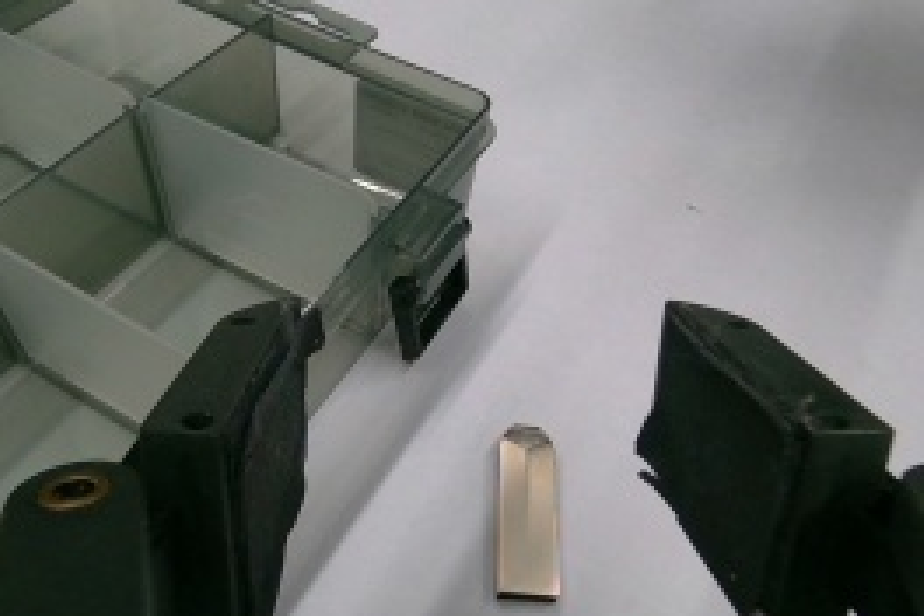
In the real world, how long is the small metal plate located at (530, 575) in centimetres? 3.7
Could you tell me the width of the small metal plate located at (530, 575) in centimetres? 1.2
